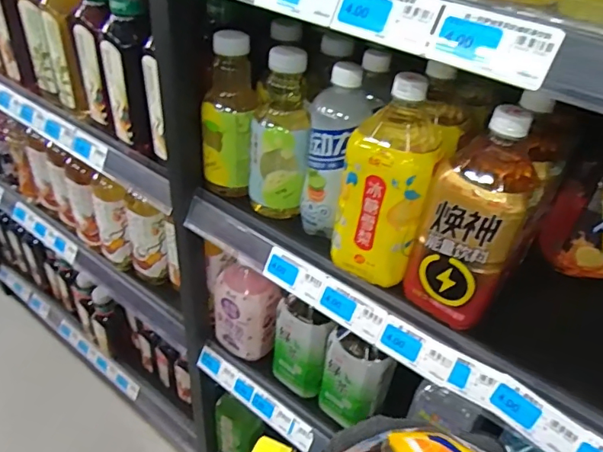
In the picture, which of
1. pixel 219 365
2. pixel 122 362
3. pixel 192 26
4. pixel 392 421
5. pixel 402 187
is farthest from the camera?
pixel 122 362

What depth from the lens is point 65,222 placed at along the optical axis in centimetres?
98.6

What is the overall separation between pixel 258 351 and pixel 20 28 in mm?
621

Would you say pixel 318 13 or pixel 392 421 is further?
pixel 318 13

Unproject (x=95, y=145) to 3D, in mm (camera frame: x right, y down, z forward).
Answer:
(-309, -122, 733)

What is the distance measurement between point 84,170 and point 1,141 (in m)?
0.301

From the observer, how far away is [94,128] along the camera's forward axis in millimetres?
738

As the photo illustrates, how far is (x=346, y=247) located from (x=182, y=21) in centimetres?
29.8

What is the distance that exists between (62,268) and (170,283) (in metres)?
0.461

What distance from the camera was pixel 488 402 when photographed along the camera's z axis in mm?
444

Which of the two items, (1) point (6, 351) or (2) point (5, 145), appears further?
(1) point (6, 351)

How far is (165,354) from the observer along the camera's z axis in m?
1.079

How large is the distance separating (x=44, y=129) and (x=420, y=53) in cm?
67.4

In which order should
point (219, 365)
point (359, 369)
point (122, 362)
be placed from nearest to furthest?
1. point (359, 369)
2. point (219, 365)
3. point (122, 362)

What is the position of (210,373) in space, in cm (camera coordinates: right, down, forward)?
(-15.2, 24.8, 81.3)

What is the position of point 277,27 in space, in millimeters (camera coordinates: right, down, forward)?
(-30, -250, 601)

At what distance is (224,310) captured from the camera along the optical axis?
2.417 feet

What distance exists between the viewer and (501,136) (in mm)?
394

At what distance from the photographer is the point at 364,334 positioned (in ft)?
1.667

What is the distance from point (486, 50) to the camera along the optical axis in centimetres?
31.1

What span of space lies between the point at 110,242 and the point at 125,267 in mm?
58

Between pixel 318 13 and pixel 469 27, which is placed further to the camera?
pixel 318 13

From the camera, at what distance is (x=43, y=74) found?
77.9 centimetres
